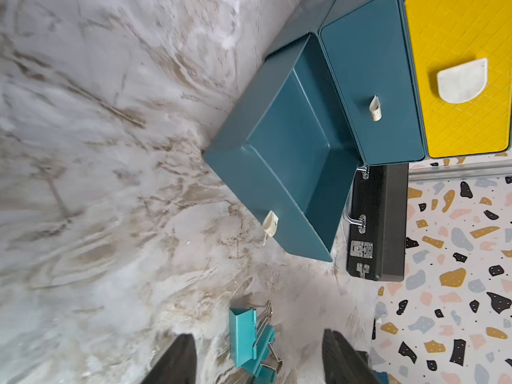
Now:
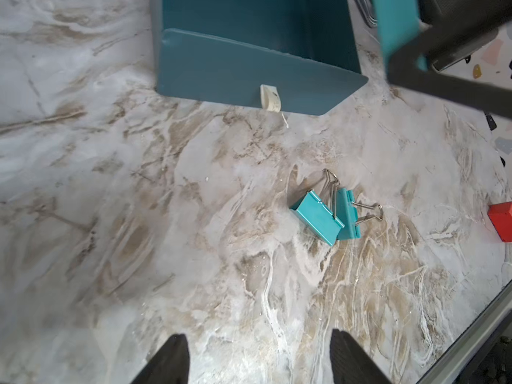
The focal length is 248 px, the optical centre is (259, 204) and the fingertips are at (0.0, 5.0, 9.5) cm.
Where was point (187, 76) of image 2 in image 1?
[233, 168]
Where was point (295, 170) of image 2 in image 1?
[248, 281]
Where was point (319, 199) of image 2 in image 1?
[255, 321]
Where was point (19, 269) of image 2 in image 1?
out of view
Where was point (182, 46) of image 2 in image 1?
[248, 157]
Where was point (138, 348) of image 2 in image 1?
[10, 365]
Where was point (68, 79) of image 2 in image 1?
[151, 96]
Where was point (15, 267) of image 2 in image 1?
out of view
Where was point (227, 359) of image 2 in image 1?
out of view
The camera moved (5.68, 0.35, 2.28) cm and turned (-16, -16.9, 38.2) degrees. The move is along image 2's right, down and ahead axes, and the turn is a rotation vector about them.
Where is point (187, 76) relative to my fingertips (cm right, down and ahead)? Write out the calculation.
Match in image 1: (233, 168)
Lens distortion: small
Without the rotation = (233, 168) rotated by (16, 16.9, -38.2) degrees = (261, 99)
Shift in x = 261 - 187 = 74 px
Pixels from centre = 261 - 259 = 2 px
Depth = (focal length * move right - pixels from centre * move ahead) / shift = (248 * 5.68 - 2 * 2.28) / 74 = (1408.64 - 4.56) / 74 = 1404.08 / 74 = 19.0 cm
Right of the camera: about -5.6 cm
Down from the camera: about -9.2 cm
From the fingertips = (right, down, depth) - fingertips = (-5.6, -9.2, 19.0) - (0.0, 5.0, 9.5) = (-5.6, -14.2, 9.5) cm
Between the fingers? no
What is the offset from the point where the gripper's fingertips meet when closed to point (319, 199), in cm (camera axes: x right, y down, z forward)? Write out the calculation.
Match in image 1: (255, 321)
Lens distortion: small, but non-square pixels can throw off triangulation
Depth: about 23.5 cm
Right of the camera = (x - centre x) * depth / focal length = (319 - 259) * 23.5 / 248 = 5.7 cm
Down from the camera = (y - centre y) * depth / focal length = (199 - 204) * 23.5 / 248 = -0.5 cm
From the fingertips = (right, down, depth) - fingertips = (5.7, -0.5, 23.5) - (0.0, 5.0, 9.5) = (5.7, -5.5, 14.0) cm
Between the fingers? no
